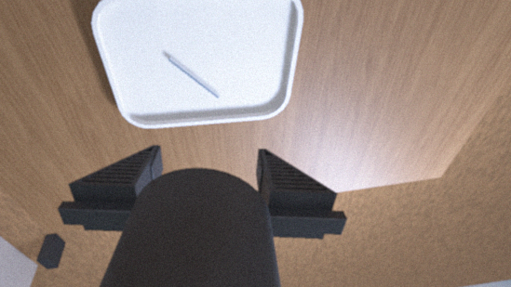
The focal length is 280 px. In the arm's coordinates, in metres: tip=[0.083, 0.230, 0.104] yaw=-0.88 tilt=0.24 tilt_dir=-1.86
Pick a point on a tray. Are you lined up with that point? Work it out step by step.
Tray: at (206, 42)
Going straight down, the gripper lands at: (197, 44)
Gap right in the picture ≈ 0.009 m
Gap up in the picture ≈ 0.002 m
Picture right, in the arm's axes = (cos(yaw), sin(yaw)) = (cos(-0.88), sin(-0.88)) = (0.637, -0.771)
Picture up, in the arm's axes = (-sin(yaw), cos(yaw)) = (0.771, 0.637)
Move = gap right × picture right + gap up × picture up = 0.009 × (0.637, -0.771) + 0.002 × (0.771, 0.637) = (0.007, -0.006) m
Target = tip + move = (0.083, 0.230) + (0.007, -0.006) = (0.090, 0.224) m
Distance to move = √(0.007² + (-0.006)²) = 0.009 m
Lined up (within 0.02 m)? 0.009 < 0.02, so yes
